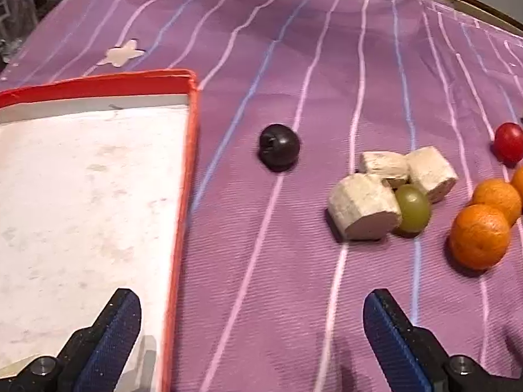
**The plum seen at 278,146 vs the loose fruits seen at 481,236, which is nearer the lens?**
the loose fruits

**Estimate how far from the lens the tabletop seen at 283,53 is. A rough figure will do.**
31 centimetres

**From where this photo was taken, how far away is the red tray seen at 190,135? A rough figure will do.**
20 centimetres

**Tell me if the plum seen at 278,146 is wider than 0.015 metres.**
yes

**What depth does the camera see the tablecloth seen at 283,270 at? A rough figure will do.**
17 centimetres

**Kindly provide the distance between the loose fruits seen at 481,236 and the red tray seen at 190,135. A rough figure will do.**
17 centimetres

